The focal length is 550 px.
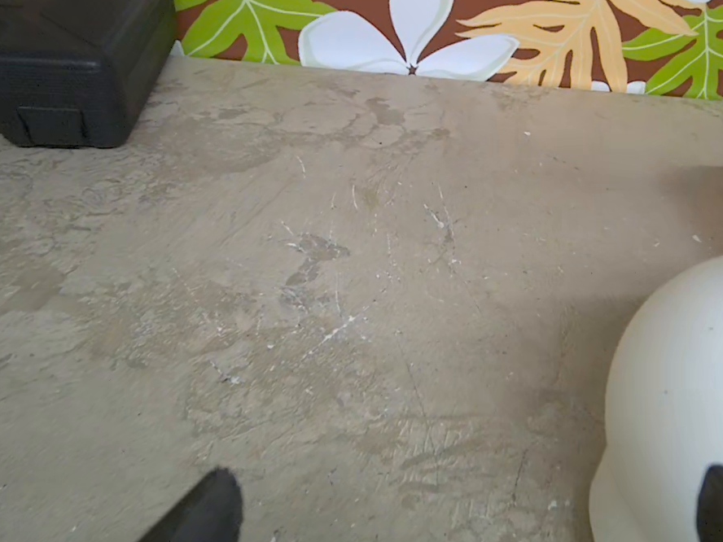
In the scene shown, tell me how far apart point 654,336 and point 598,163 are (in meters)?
0.300

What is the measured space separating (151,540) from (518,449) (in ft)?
0.658

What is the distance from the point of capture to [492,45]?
1.798 feet

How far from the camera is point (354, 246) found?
1.142 ft

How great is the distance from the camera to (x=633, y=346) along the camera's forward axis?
0.179 metres

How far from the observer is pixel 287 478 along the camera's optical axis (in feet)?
0.824

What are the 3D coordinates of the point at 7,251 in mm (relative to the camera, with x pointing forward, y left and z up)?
(341, 182, 14)

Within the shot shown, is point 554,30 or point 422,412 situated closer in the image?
point 422,412

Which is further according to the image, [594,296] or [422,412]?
[594,296]

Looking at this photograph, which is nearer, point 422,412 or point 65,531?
point 65,531

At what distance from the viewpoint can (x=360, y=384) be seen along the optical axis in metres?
0.281

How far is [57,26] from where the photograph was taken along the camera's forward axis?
0.394 meters

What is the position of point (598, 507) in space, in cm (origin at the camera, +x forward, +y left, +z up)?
(21.3, -9.5, -8.6)

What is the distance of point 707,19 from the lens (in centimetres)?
52.0

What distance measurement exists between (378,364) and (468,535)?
8.7 cm

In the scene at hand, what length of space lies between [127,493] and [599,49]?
554 mm

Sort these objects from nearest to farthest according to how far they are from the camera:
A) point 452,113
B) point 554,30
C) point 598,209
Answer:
point 598,209
point 452,113
point 554,30

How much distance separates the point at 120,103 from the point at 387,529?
0.996 feet

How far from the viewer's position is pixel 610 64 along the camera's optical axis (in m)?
0.557

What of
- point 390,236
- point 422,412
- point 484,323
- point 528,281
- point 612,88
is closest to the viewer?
point 422,412

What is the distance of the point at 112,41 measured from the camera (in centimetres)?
38.7

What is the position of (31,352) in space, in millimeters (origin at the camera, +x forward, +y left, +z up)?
(295, 145, -31)

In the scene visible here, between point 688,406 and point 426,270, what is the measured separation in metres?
0.197
